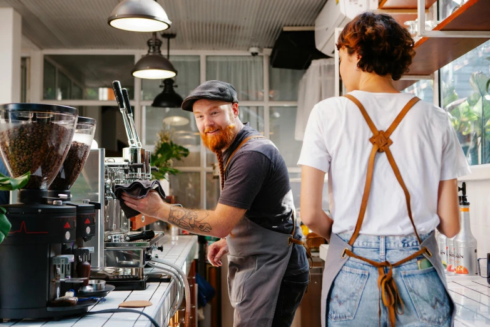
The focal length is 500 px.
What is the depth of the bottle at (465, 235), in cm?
209.4
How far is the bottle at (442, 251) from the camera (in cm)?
235.9
